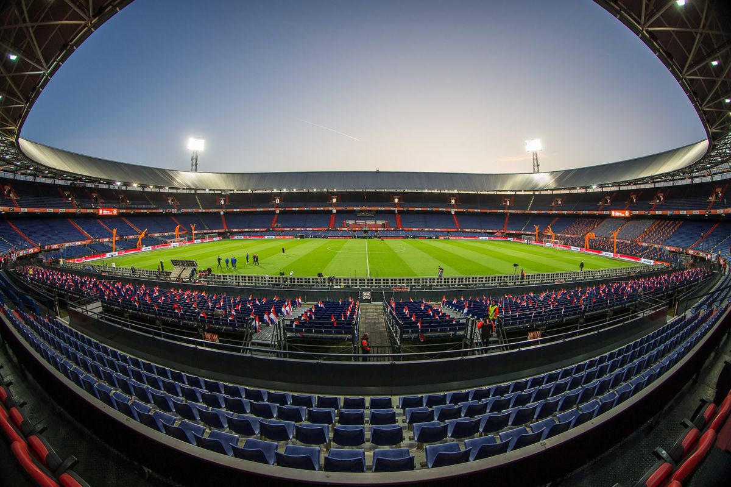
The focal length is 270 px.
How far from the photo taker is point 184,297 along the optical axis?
17547mm

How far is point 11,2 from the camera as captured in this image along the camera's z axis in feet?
32.3

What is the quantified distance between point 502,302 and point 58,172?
190 feet

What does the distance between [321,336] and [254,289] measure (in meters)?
10.6

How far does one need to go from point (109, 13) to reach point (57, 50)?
476cm

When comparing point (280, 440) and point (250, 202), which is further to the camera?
point (250, 202)

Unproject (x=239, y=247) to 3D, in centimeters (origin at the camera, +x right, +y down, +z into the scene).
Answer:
(-2101, 61, 4584)

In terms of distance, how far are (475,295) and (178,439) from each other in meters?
18.3

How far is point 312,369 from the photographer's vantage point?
813 cm

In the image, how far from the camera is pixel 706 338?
6766 millimetres

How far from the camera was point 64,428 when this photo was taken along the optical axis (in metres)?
5.31

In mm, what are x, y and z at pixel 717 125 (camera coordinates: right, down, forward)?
(26545, -8856, 20672)

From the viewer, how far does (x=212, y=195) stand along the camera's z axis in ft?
243

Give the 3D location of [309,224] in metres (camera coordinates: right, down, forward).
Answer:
(-14.13, -4.74, 68.81)

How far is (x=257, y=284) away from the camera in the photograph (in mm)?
20625

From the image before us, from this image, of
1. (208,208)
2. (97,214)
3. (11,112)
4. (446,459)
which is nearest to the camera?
(446,459)

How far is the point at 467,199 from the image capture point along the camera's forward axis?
7706 cm

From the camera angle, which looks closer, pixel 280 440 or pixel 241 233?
pixel 280 440

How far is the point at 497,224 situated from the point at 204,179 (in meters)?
78.0

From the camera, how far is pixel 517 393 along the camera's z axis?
21.0 feet

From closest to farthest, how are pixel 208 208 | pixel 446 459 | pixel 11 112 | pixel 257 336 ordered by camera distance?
1. pixel 446 459
2. pixel 257 336
3. pixel 11 112
4. pixel 208 208

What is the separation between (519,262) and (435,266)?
35.8ft
